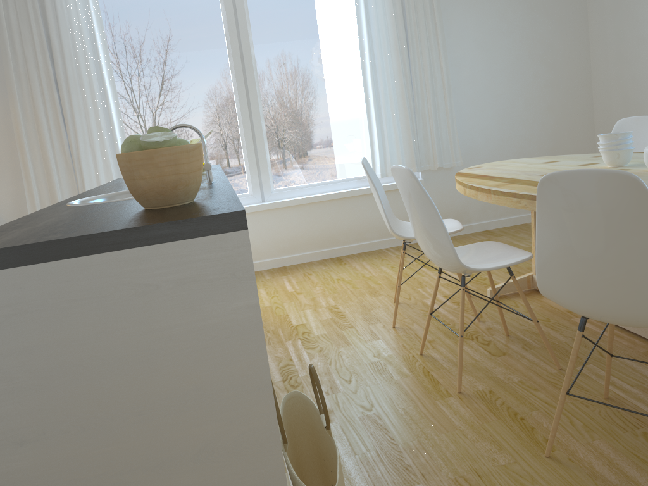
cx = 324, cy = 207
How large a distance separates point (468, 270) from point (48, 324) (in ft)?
5.02

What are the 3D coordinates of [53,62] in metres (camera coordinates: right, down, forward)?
(-1.98, -1.06, 4.09)

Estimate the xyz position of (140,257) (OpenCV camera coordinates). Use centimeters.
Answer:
(-35, 10, 108)

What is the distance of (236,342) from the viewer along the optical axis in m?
1.13

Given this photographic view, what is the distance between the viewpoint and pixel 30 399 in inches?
41.9

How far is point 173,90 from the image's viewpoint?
4402 mm

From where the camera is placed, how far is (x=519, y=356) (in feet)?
7.99

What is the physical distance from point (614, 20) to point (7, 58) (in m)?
4.74

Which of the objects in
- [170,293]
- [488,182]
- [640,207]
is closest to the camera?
[170,293]

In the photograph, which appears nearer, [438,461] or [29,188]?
[438,461]

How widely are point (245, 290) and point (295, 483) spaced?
52cm

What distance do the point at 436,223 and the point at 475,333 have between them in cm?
88

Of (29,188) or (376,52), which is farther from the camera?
(376,52)

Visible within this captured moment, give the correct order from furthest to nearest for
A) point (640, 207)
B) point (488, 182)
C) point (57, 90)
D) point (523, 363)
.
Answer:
1. point (57, 90)
2. point (488, 182)
3. point (523, 363)
4. point (640, 207)

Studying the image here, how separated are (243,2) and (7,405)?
3.91 m

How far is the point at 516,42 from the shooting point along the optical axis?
4839mm

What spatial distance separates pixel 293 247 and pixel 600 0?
11.0 feet

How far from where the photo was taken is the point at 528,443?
1810mm

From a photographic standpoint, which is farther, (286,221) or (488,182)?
(286,221)

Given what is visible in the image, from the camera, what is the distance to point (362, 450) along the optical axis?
74.6 inches

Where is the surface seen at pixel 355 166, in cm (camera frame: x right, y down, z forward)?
(27, -35, 477)

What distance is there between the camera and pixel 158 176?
1288mm

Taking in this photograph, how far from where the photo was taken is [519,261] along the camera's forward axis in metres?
2.19
